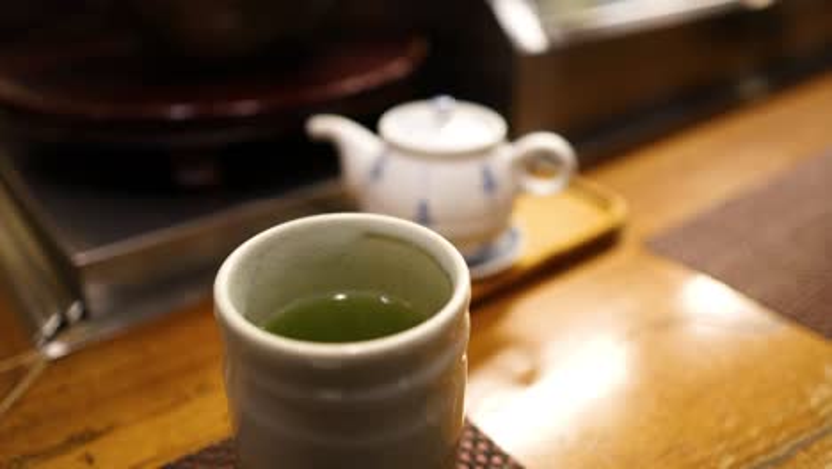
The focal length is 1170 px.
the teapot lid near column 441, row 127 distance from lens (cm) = 64.5
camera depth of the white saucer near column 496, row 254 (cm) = 68.9
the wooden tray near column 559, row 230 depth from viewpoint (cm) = 72.4
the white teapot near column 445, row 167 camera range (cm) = 63.8
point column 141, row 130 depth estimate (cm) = 69.0
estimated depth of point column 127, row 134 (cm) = 69.1
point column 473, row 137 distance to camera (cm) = 64.0
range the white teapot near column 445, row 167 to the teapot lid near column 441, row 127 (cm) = 2.4
